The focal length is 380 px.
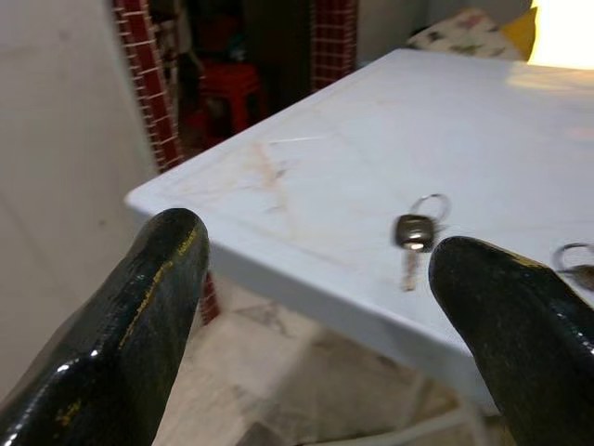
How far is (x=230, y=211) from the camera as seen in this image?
1.151 ft

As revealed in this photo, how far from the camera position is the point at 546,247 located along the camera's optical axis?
29.0cm

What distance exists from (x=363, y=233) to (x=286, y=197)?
90 millimetres

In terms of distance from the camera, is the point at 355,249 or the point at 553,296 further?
the point at 355,249

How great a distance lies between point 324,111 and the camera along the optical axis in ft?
1.847

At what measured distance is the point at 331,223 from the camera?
0.329 meters

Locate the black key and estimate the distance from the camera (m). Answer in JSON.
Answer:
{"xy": [415, 233], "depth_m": 0.296}

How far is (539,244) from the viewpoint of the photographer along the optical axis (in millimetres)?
292

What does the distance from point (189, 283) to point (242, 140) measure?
0.416m

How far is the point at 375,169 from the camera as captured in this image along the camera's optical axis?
0.407m

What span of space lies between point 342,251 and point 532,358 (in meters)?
0.232

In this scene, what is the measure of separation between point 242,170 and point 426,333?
263mm

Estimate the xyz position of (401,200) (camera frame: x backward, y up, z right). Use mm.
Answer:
(-354, 18, 94)

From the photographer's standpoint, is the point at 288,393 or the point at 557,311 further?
the point at 288,393

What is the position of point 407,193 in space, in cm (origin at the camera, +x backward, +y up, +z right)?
(-36.3, 2.5, 10.2)

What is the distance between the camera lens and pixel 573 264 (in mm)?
272

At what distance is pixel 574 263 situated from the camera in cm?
27.3

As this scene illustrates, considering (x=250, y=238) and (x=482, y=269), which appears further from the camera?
(x=250, y=238)
